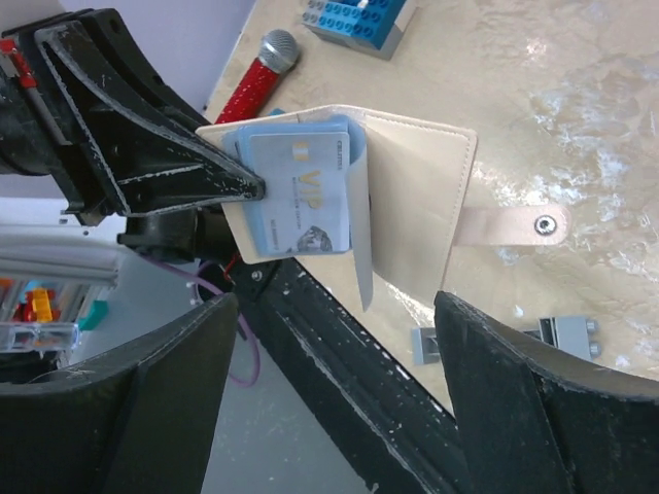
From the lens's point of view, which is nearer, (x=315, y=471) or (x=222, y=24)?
(x=315, y=471)

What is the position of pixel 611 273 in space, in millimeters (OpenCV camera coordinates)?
(201, 15, 295)

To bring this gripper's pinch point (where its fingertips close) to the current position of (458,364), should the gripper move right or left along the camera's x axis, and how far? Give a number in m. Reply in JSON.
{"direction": "right", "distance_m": 0.034}

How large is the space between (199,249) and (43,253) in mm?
371

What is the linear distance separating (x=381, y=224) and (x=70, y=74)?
171 mm

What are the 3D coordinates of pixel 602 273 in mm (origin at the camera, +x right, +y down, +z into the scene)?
(197, 15, 298)

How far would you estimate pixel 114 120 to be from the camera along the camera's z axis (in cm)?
20.8

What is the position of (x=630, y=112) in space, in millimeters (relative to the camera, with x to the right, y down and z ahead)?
(221, -106, 301)

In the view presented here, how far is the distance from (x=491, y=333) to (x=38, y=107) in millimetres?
220

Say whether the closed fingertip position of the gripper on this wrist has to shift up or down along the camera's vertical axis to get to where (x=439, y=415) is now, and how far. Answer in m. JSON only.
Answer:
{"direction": "down", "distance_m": 0.126}

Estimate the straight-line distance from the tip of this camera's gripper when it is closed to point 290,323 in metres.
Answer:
0.342

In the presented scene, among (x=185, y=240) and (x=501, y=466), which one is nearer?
(x=501, y=466)

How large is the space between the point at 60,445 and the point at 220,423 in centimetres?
6.5

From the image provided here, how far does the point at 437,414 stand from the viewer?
359mm

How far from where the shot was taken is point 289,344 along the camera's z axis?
473 mm

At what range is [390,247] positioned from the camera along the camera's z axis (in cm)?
23.3

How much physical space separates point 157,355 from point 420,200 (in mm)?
154

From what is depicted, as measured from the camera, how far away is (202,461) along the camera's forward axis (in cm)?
10.1

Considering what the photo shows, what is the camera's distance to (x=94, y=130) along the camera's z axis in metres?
0.203

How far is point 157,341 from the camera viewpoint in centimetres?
9.5

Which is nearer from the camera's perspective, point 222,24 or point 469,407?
point 469,407

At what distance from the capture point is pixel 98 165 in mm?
212

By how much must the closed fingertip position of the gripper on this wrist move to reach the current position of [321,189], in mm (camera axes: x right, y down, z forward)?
(-8, -54, 81)

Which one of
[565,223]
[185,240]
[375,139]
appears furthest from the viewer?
[185,240]

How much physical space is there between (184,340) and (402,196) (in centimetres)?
14.5

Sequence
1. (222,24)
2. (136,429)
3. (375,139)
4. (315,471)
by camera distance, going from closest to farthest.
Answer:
(136,429) → (375,139) → (315,471) → (222,24)

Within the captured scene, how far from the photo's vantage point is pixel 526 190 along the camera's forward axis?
340 millimetres
